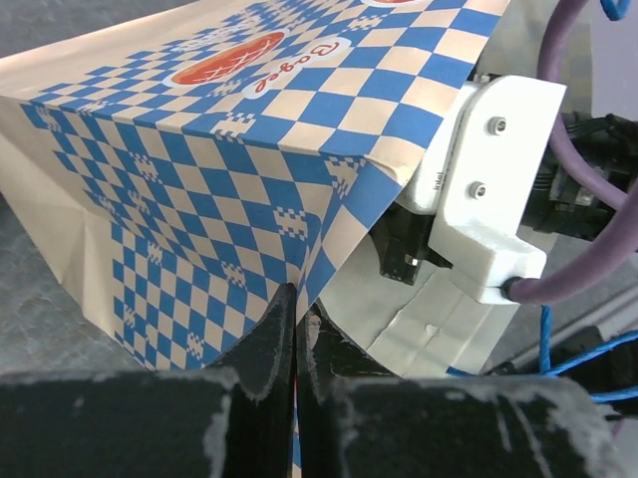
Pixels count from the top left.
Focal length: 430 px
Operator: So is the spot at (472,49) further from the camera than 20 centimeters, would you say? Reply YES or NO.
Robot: NO
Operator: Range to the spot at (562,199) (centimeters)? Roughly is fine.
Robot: 19
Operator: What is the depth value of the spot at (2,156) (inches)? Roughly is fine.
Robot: 9
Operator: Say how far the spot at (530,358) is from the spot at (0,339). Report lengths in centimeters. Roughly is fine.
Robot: 55
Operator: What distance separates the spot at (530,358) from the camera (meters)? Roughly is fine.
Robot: 0.54
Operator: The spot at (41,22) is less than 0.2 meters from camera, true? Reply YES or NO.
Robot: NO
